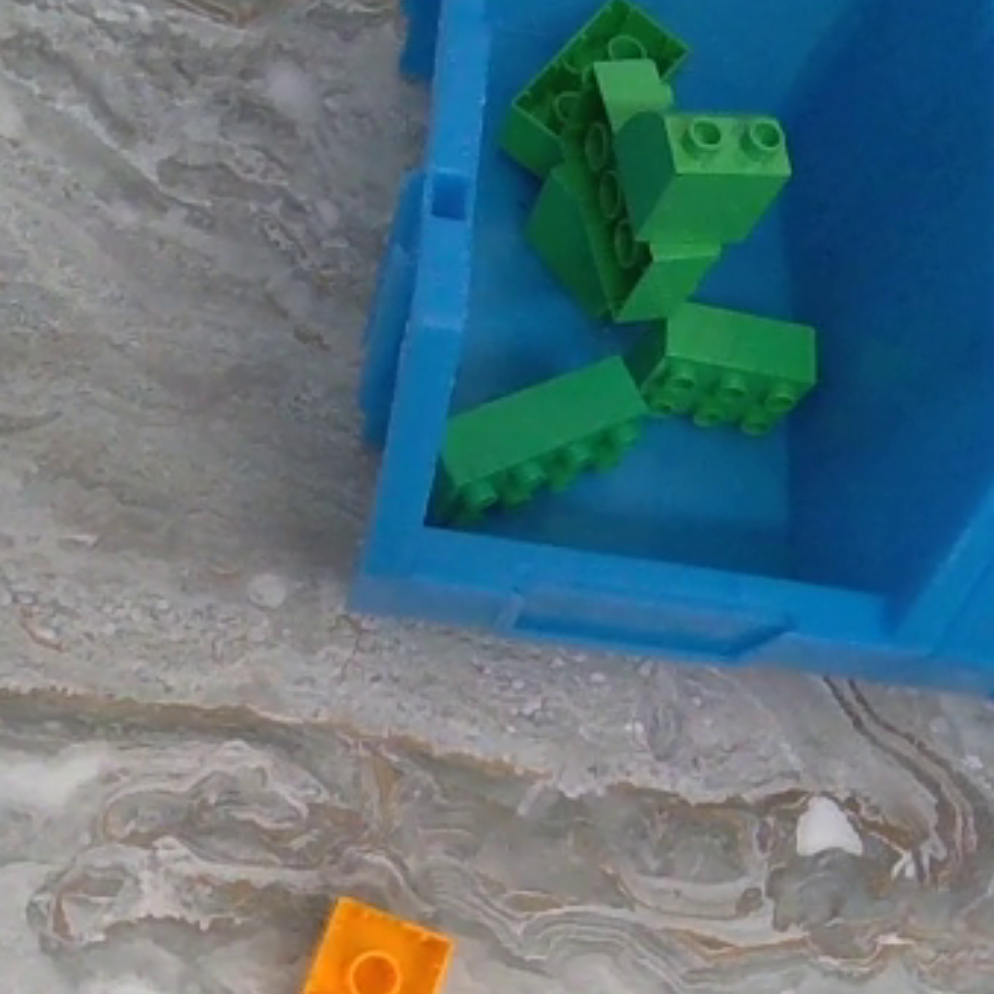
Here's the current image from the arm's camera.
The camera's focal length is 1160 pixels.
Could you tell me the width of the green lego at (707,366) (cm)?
approx. 3.3cm

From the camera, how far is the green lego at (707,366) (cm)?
approx. 33.7cm

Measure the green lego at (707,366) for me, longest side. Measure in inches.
approx. 2.1in

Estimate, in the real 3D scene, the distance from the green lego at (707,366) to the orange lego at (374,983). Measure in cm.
approx. 19.8cm

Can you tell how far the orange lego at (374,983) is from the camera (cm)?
approx. 29.0cm

